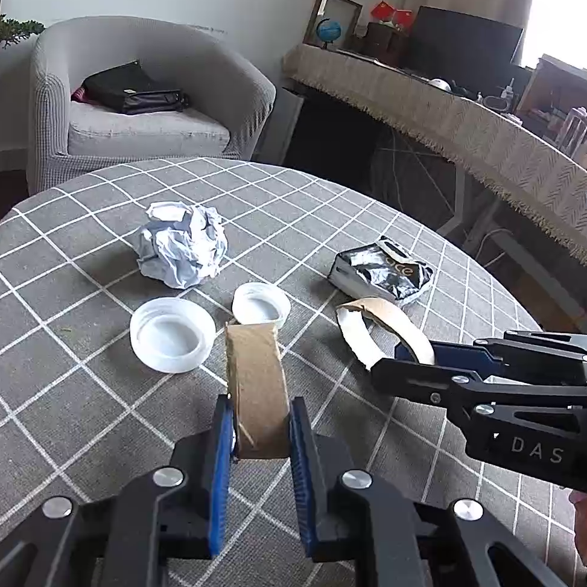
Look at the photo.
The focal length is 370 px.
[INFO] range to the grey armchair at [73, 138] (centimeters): 77.9
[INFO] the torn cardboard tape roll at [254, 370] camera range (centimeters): 12.1
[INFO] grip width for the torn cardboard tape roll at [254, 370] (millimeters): 18
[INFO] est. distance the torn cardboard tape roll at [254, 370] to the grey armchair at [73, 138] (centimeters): 93.2
